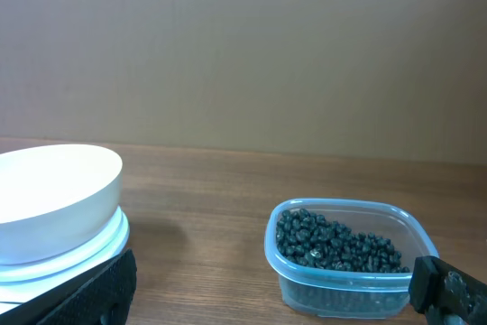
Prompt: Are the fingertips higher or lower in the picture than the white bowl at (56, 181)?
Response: The fingertips are lower in the picture.

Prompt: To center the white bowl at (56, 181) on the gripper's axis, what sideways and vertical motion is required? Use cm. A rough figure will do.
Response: The in-plane displacement from the gripper axis to the white bowl at (56, 181) amounts to 28 cm left and 10 cm down.

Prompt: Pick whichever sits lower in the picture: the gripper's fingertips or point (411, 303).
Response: In the picture, point (411, 303) appears lower than the gripper's fingertips.

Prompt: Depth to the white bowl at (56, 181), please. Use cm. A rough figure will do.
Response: The distance from the camera to the white bowl at (56, 181) is 37 cm.

